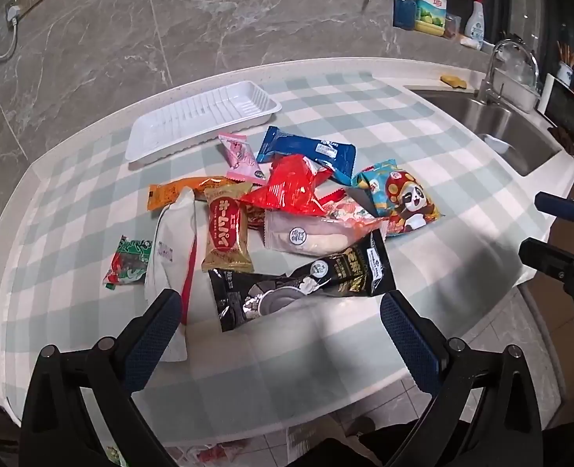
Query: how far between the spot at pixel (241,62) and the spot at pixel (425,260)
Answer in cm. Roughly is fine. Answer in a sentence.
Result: I get 63 cm.
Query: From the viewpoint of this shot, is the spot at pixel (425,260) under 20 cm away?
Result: No.
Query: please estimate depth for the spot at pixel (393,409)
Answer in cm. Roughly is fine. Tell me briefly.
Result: Looks like 69 cm.
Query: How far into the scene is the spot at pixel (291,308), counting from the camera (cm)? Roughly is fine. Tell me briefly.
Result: Roughly 22 cm.
